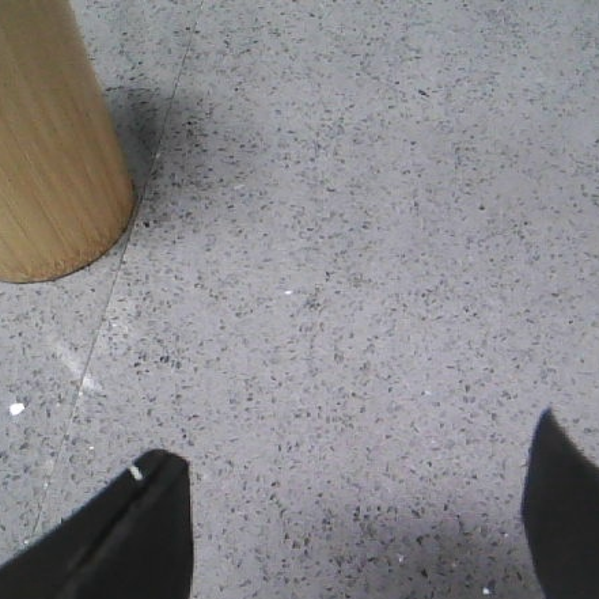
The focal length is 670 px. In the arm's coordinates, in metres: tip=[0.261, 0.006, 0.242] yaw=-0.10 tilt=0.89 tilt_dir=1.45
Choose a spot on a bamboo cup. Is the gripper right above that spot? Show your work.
Bamboo cup: at (21, 179)
Spot straight below the gripper: (347, 597)
Offset right in the image ≈ -0.111 m
Offset up in the image ≈ 0.126 m
Image right, in the arm's axes = (cos(yaw), sin(yaw)) = (cos(-0.10), sin(-0.10)) = (0.995, -0.100)
Image up, in the arm's axes = (-sin(yaw), cos(yaw)) = (0.100, 0.995)
Move = offset right × image right + offset up × image up = -0.111 × (0.995, -0.100) + 0.126 × (0.100, 0.995) = (-0.098, 0.136) m
Goal = tip + move = (0.261, 0.006) + (-0.098, 0.136) = (0.163, 0.142) m
Length of the move = √((-0.098)² + 0.136²) = 0.168 m
Lined up (within 0.02 m)? 0.168 ≥ 0.02, so no
